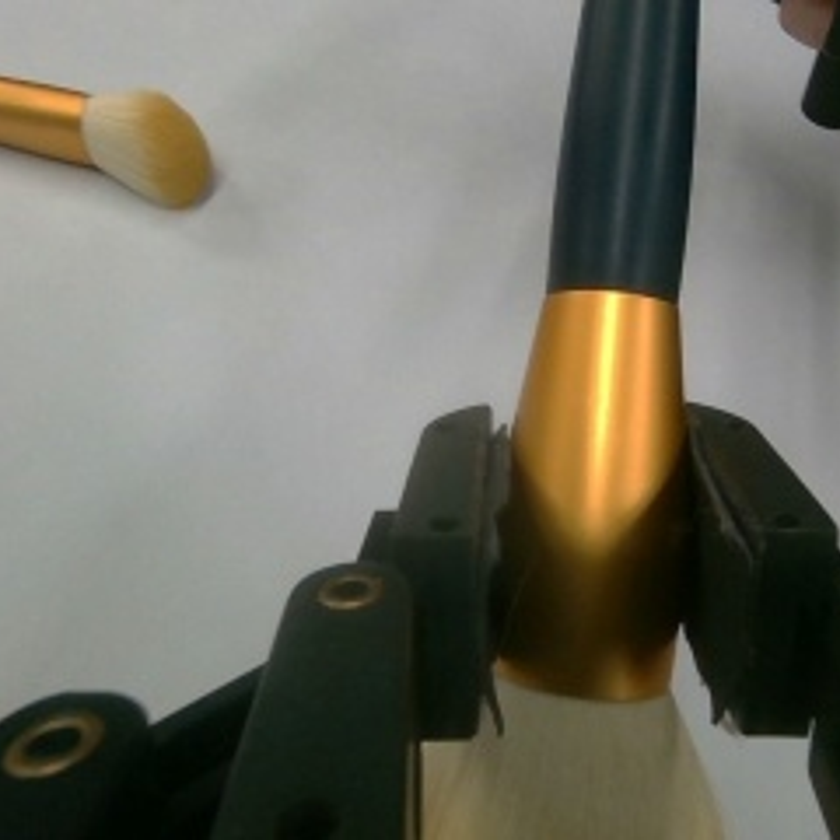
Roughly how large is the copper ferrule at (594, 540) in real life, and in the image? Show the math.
Physical size: about 4.2 cm
Opposite edges: (590, 698), (601, 292)
Apparent size = sqrt((601 - 590)^2 + (698 - 292)^2) = 406 px
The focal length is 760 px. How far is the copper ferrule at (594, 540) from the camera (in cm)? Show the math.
Depth = focal length * physical size / apparent size = 760 * 4.2 / 406 = 7.9 cm
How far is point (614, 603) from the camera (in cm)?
7.6
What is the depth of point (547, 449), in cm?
7.7
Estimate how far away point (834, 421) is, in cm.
25.7
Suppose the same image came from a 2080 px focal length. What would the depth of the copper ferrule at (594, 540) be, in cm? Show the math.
Depth = focal length * physical size / apparent size = 2080 * 4.2 / 406 = 21.5 cm
